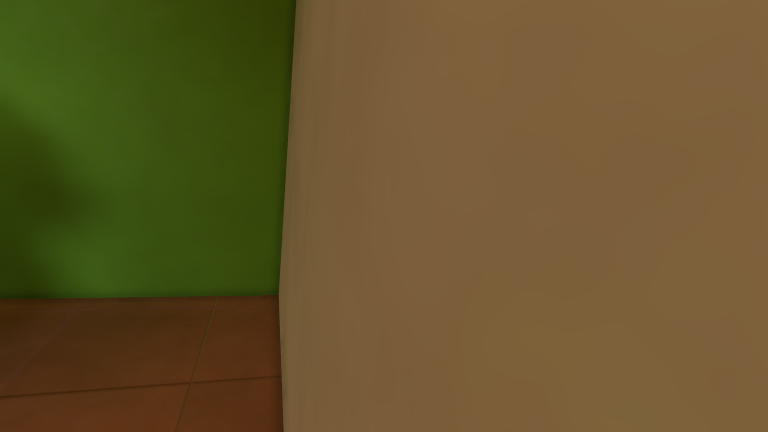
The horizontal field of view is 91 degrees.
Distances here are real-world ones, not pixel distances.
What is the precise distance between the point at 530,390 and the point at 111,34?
1.643 m

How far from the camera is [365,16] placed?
0.292 metres

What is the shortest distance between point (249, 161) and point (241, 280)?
0.504 metres

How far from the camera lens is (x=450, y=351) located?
13.6 cm

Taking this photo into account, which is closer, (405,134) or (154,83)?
(405,134)

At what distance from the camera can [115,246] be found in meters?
1.430

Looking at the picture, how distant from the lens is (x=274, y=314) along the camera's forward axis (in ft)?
4.900

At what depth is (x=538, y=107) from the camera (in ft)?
0.319

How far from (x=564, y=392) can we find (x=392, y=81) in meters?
0.181

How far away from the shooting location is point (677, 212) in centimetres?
6.3

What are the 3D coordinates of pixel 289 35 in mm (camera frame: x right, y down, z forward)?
(-354, -675, 1413)

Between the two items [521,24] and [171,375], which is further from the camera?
[171,375]

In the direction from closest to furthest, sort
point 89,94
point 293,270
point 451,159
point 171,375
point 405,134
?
point 451,159 < point 405,134 < point 293,270 < point 171,375 < point 89,94

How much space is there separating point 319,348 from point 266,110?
122.3 centimetres

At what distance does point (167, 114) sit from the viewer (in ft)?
4.491

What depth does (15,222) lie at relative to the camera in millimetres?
1324

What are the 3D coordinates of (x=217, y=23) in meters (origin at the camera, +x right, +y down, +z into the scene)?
(-0.591, -0.683, 1.341)

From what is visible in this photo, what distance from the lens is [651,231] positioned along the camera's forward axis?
0.220 ft

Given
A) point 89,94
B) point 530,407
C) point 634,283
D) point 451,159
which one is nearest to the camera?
point 634,283

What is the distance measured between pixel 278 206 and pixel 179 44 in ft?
2.203

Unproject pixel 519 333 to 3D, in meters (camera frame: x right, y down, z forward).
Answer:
(0.036, 0.031, 0.100)

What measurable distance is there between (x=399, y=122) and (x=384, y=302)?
0.326ft

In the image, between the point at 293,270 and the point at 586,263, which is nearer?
the point at 586,263
